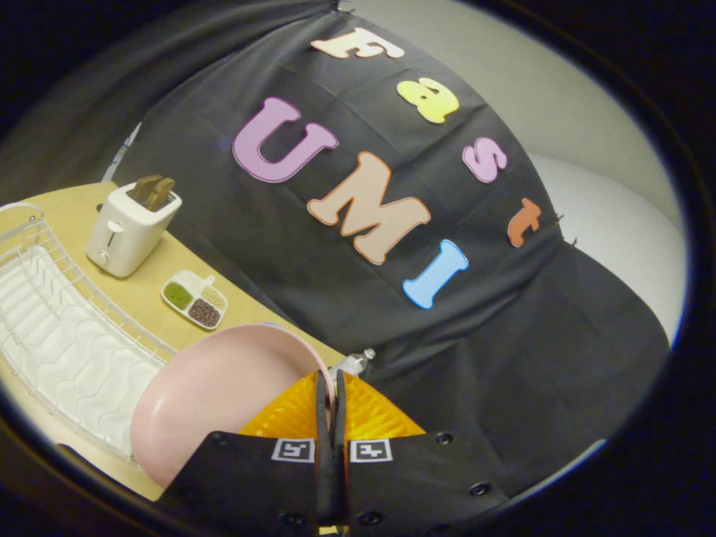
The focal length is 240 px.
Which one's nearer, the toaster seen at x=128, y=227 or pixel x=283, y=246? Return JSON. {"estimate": "toaster seen at x=128, y=227"}
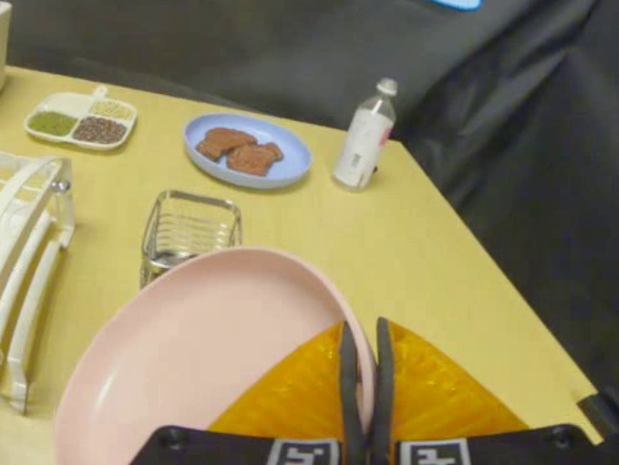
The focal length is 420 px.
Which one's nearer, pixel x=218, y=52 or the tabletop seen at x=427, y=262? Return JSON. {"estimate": "tabletop seen at x=427, y=262"}
